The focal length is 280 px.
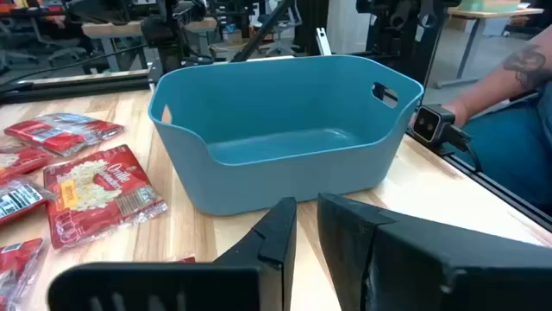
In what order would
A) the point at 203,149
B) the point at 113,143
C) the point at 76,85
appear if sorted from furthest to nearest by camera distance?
the point at 76,85 → the point at 113,143 → the point at 203,149

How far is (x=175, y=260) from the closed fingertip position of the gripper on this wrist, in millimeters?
205

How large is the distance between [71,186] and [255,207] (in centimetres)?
23.9

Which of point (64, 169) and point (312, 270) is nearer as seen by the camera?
point (312, 270)

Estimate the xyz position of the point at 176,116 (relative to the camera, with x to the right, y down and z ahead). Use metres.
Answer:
(-0.131, -0.055, 0.358)

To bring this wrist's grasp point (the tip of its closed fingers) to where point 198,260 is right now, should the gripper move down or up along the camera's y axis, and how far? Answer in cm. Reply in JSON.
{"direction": "down", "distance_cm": 7.8}

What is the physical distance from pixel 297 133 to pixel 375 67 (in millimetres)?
152

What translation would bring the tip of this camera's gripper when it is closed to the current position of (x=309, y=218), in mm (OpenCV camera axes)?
(24, 46, 198)

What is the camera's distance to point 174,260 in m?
0.265

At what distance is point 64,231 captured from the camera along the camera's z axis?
28.3 centimetres

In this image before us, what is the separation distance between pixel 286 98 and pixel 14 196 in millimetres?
356

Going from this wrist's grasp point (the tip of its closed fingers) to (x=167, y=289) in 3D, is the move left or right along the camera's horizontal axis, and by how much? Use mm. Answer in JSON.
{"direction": "left", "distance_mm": 25}

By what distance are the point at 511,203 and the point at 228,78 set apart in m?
0.388

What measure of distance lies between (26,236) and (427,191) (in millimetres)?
457

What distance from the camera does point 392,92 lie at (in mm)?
356

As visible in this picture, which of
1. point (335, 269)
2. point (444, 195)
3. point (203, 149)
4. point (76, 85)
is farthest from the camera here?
point (76, 85)

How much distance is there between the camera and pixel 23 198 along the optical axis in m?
0.313

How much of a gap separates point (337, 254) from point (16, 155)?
1.738 ft

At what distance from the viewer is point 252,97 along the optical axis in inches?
16.05

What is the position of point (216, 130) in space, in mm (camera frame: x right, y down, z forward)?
(-93, -43, 415)

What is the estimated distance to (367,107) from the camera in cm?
39.8

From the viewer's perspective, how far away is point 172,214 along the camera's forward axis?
0.322 metres

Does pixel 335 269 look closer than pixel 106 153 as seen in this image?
Yes

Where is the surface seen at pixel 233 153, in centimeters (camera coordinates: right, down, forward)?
(-6.7, -0.8, 41.4)

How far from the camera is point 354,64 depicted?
15.55 inches

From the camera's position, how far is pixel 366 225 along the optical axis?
2.48 inches

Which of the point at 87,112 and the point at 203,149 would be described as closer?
the point at 203,149
